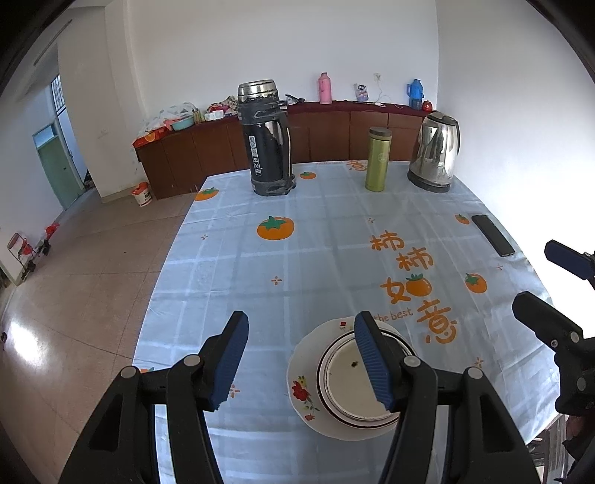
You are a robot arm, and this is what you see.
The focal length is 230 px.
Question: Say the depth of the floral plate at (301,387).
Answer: The camera is separated from the floral plate at (301,387) by 26.1 cm.

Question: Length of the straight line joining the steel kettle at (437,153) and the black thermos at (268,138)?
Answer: The Euclidean distance from the steel kettle at (437,153) to the black thermos at (268,138) measures 50.3 cm.

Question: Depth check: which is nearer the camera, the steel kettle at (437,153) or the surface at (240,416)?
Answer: Comparing the steel kettle at (437,153) with the surface at (240,416), the nearer to the camera is the surface at (240,416).

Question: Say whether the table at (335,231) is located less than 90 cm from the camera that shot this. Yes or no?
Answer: Yes.

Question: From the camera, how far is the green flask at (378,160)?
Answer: The distance between the lens and the green flask at (378,160) is 56.2 cm.

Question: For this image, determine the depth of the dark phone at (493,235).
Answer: The dark phone at (493,235) has a depth from the camera of 46.0 cm.

